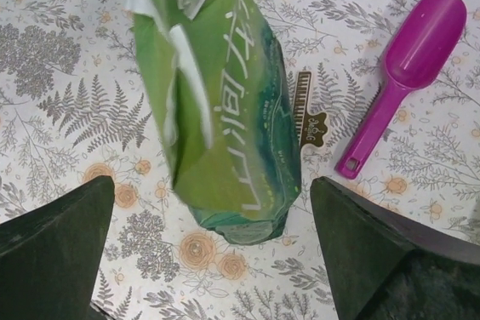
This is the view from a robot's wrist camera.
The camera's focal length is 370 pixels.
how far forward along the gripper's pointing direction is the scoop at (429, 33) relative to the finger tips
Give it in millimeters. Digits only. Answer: 250
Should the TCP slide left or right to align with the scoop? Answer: right
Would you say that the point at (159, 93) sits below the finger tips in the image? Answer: no
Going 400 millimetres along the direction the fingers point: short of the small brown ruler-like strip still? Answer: no
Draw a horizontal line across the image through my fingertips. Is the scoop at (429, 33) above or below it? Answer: above
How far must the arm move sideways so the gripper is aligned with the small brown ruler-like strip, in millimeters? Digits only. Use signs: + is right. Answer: 111
